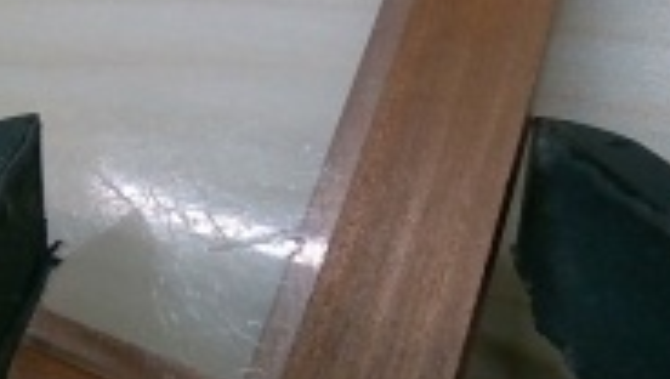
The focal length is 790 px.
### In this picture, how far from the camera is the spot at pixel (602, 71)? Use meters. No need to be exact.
Around 0.14 m.

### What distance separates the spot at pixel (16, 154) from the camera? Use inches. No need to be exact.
About 3 in from the camera.

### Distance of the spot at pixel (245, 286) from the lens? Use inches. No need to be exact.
Its depth is about 6 in.

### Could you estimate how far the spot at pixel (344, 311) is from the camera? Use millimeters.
About 78 mm from the camera.

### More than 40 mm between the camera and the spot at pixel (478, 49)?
yes

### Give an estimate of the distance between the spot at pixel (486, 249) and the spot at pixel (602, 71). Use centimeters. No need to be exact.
About 7 cm apart.

